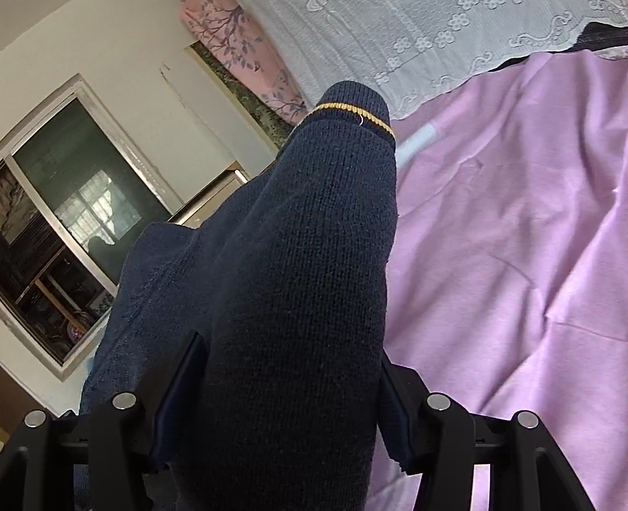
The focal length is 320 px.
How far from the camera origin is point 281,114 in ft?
4.814

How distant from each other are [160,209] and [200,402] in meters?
1.721

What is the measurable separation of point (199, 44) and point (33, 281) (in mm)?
1663

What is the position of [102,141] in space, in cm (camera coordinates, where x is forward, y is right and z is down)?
(138.6, -111.8, -61.8)

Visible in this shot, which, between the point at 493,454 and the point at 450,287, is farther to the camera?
the point at 450,287

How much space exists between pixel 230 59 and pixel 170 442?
170.8 cm

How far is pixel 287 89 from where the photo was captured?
4.431 feet

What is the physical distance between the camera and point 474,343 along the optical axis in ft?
0.632

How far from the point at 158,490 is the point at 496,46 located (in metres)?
0.821

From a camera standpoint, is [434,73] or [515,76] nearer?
[515,76]

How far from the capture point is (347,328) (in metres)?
0.094

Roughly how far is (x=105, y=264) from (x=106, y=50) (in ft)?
3.885

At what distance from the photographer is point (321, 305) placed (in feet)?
0.312

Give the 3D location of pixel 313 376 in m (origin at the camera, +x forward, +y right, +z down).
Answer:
(0.086, 0.000, 0.033)

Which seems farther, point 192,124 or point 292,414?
point 192,124

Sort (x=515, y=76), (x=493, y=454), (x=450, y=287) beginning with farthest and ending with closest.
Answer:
1. (x=515, y=76)
2. (x=450, y=287)
3. (x=493, y=454)

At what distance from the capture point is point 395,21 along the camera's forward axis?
62.0 centimetres

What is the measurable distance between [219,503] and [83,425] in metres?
0.044

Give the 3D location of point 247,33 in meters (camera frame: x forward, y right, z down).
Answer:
(1.200, -0.277, -1.013)

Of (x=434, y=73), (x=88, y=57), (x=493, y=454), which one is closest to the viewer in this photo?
(x=493, y=454)

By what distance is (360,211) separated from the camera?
11.4 cm

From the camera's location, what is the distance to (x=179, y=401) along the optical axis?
3.18 inches

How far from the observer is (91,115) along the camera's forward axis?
4.362 ft
